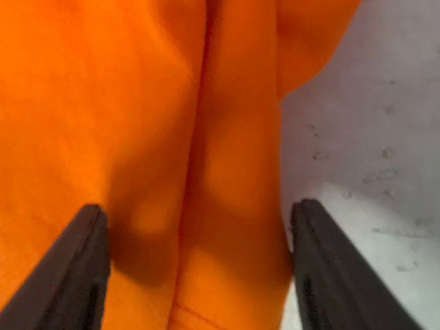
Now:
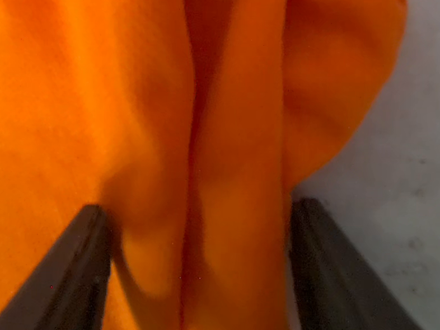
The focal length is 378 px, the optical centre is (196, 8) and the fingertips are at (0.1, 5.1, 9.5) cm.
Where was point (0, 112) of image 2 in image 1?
[16, 62]
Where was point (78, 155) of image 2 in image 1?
[88, 97]
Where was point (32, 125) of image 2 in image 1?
[46, 72]
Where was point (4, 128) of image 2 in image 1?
[20, 77]
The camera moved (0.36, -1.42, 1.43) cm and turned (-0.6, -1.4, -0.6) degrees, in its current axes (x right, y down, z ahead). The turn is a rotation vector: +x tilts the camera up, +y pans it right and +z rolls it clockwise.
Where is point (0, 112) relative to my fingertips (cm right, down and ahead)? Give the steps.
Match in image 1: (16, 62)
Lens distortion: small
With the camera's turn undone = (16, 62) rotated by (0.6, 1.4, 0.6) degrees = (27, 56)
Disparity in y = 56 - 112 = -56 px
Pixels from centre = 56 - 8 = 48 px
Depth = (focal length * move down - pixels from centre * move ahead) / disparity = (378 * (-1.42) - 48 * 1.43) / (-56) = (-536.76 - 68.64) / (-56) = -605.4 / (-56) = 10.8 cm
Right of the camera ≈ -5.6 cm
Down from the camera ≈ 2.8 cm
From the fingertips = (right, down, depth) - fingertips = (-5.6, 2.8, 10.8) - (0.1, 5.1, 9.5) = (-5.7, -2.3, 1.3) cm
Is that point where the fingertips would close? no
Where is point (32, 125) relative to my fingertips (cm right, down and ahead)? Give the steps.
Match in image 1: (46, 72)
Lens distortion: small
With the camera's turn undone = (46, 72) rotated by (0.6, 1.4, 0.6) degrees = (56, 66)
Disparity in y = 66 - 125 = -59 px
Pixels from centre = 66 - 8 = 58 px
Depth = (focal length * move down - pixels from centre * move ahead) / disparity = (378 * (-1.42) - 58 * 1.43) / (-59) = (-536.76 - 82.94) / (-59) = -619.7 / (-59) = 10.5 cm
Right of the camera ≈ -4.6 cm
Down from the camera ≈ 3.1 cm
From the fingertips = (right, down, depth) - fingertips = (-4.6, 3.1, 10.5) - (0.1, 5.1, 9.5) = (-4.7, -2.0, 1.0) cm
Is that point where the fingertips would close? no
